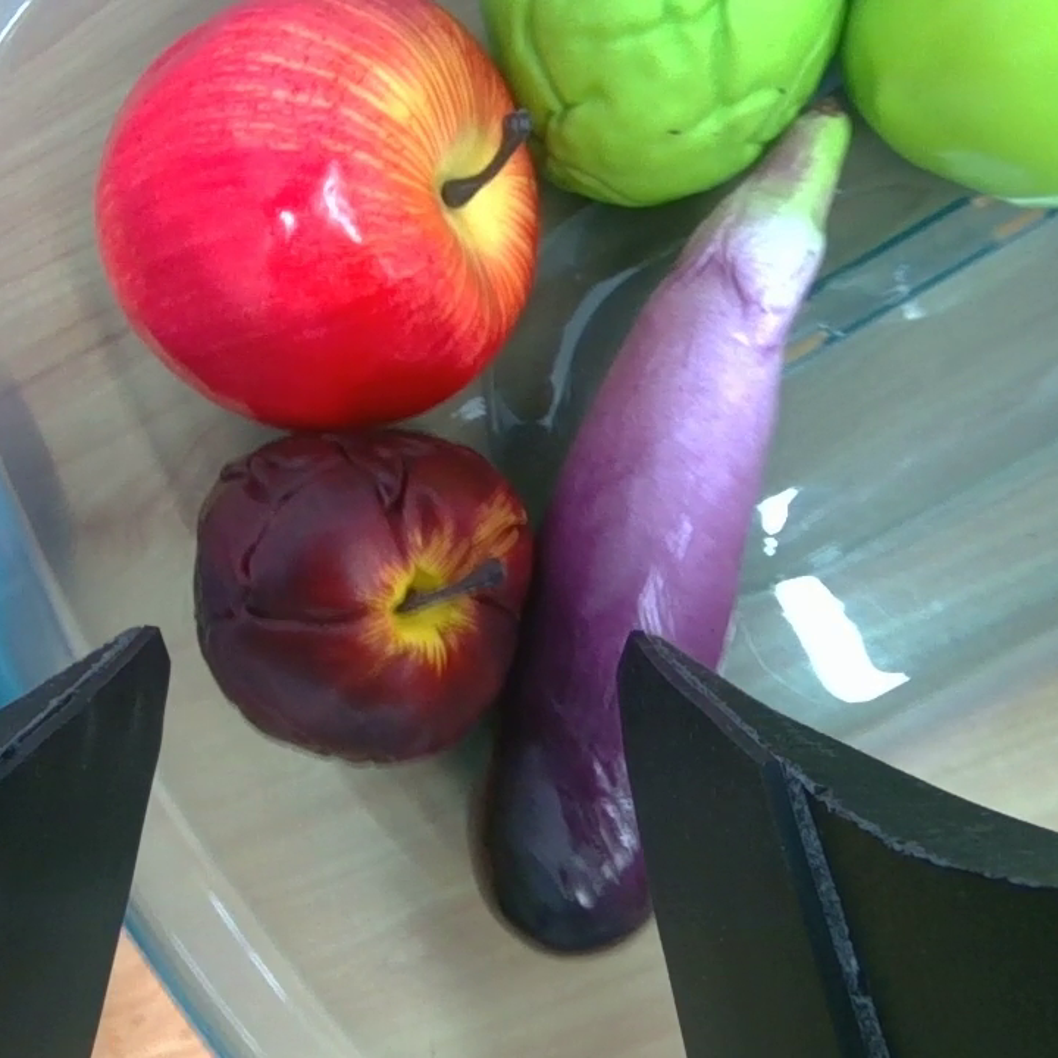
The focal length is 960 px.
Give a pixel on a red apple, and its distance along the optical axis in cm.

(318, 210), 14.9 centimeters

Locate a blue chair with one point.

Can't see any blue chair

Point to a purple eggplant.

(648, 551)

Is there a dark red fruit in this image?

Yes

